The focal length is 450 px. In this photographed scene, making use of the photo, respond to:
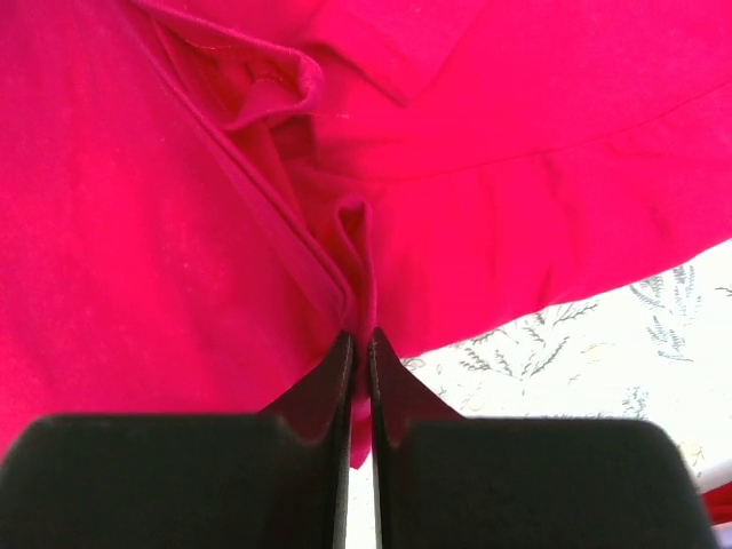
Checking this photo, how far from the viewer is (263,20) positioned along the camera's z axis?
17.0cm

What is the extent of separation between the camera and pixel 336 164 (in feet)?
0.616

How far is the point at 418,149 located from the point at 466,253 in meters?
0.050

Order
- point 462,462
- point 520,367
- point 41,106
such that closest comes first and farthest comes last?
1. point 462,462
2. point 41,106
3. point 520,367

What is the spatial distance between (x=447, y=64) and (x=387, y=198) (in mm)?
59

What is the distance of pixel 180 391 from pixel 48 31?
146mm

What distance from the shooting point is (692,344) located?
239mm

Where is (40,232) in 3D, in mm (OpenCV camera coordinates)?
(-130, -19, 177)

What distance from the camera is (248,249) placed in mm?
182

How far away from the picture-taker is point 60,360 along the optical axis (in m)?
0.187

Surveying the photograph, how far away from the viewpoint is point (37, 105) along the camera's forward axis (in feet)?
0.549

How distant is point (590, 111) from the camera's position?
0.647 ft

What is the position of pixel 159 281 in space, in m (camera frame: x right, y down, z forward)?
(-0.085, 0.001, 0.183)

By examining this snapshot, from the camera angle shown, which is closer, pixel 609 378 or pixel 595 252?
pixel 595 252

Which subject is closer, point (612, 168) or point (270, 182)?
point (270, 182)

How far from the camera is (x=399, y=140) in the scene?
0.187 metres

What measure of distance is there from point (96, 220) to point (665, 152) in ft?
0.807

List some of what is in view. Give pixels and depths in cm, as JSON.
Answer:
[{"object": "cloth", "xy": [137, 206], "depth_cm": 17.7}]
